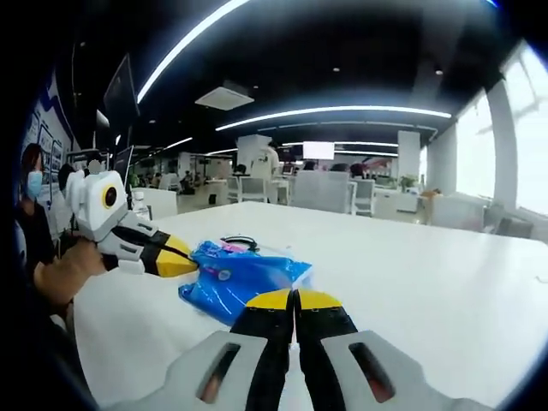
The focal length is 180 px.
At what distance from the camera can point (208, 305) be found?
0.444ft

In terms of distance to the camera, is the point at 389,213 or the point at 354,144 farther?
the point at 354,144

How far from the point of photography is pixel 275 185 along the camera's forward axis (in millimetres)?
3785

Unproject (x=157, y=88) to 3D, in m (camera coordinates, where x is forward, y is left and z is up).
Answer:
(2.319, 2.699, 2.451)

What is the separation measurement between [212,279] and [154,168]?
21.913 ft

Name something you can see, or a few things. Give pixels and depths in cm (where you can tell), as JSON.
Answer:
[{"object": "bare tabletop", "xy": [428, 274], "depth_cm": 33.9}, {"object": "cable", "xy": [240, 240]}]

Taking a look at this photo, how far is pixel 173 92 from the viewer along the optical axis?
8.834 feet

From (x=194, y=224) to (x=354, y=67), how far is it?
125.40 inches

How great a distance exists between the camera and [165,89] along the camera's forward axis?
2462 mm

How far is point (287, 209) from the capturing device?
1.089 m

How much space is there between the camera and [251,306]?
0.083 m

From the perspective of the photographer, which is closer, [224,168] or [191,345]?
[191,345]

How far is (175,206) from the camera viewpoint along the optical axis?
2.094 m

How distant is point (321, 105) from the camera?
12.917ft

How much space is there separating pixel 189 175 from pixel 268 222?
17.172 ft

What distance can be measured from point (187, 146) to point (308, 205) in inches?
211.57

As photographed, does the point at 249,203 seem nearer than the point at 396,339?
No

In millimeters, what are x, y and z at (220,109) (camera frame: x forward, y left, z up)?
(3851, 1772, 2525)
